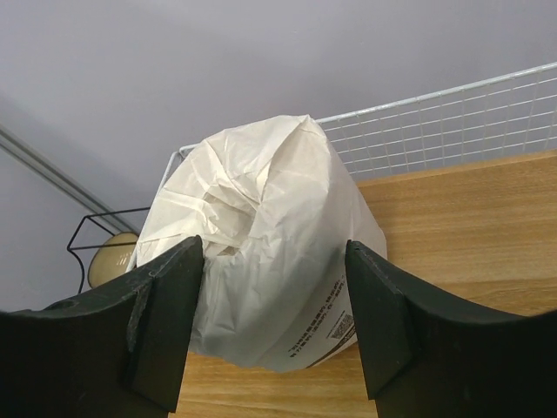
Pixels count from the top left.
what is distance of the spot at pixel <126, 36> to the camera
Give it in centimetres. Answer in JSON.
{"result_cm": 46.2}
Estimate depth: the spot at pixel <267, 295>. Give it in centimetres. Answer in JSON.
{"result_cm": 12.8}
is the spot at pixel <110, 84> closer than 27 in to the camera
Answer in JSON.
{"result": true}
